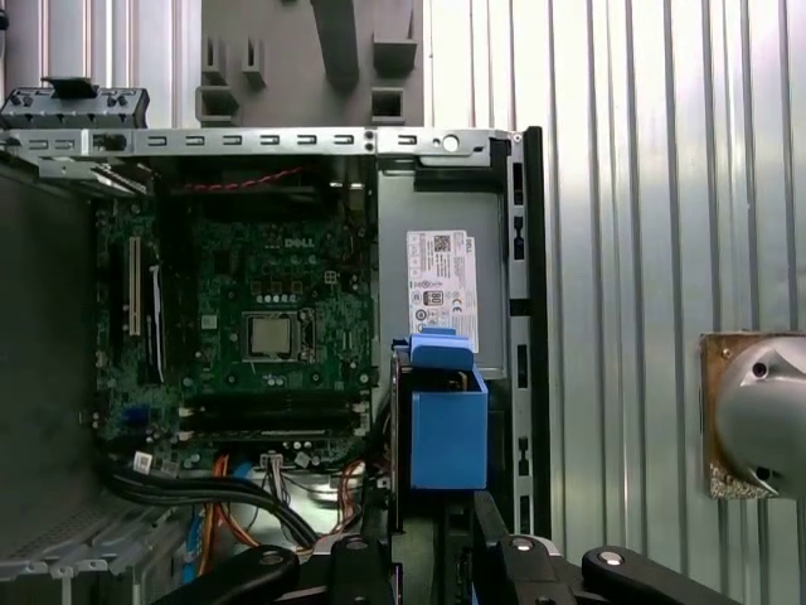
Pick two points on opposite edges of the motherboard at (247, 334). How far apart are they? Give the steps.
Real size ≈ 24.2 cm
Edges: (97, 334), (372, 334)
Apparent size = 372 - 97 = 275 px
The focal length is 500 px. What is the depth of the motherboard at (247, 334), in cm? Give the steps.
Depth = focal length * real size / apparent size = 500 * 24.2 / 275 = 44.0 cm
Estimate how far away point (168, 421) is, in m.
0.436
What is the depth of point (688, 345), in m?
0.481
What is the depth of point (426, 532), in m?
0.135
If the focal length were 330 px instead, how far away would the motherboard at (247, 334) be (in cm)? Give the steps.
Depth = focal length * real size / apparent size = 330 * 24.2 / 275 = 29.0 cm
